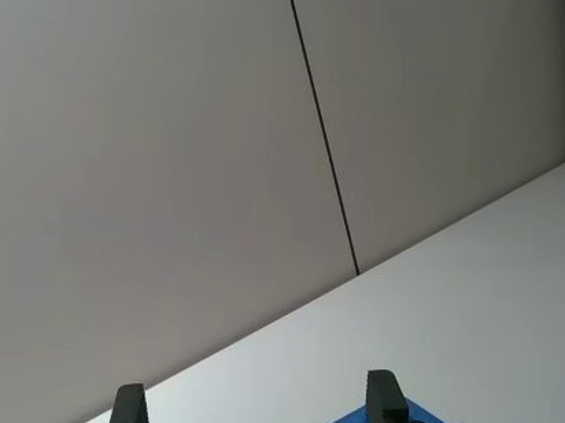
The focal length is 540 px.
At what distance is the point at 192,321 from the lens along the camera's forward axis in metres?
0.559

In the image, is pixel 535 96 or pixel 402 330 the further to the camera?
pixel 535 96

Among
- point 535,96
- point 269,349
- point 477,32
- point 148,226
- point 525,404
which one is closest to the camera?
point 525,404

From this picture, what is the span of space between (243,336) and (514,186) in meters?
0.440

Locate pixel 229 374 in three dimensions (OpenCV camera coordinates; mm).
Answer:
(-52, 160, 528)

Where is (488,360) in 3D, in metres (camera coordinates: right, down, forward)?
(0.174, 0.127, 0.476)

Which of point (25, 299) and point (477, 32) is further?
point (477, 32)

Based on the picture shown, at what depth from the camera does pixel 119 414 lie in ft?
0.529

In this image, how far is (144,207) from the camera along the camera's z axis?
1.689 feet

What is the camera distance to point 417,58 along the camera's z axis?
2.157ft

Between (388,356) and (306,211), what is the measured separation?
184 mm

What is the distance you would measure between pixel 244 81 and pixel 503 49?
1.220 feet

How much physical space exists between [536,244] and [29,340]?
543mm

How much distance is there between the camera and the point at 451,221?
729mm

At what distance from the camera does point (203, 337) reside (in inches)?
22.41

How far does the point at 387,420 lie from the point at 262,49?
45.7cm

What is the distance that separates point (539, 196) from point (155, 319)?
52.0 cm

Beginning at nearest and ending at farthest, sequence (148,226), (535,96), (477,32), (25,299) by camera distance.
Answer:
(25,299) → (148,226) → (477,32) → (535,96)

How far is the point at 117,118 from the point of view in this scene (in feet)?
1.604

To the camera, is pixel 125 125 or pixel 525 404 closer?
pixel 525 404

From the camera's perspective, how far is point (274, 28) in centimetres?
56.0

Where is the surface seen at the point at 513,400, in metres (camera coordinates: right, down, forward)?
(0.175, 0.144, 0.428)

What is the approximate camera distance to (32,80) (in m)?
0.446
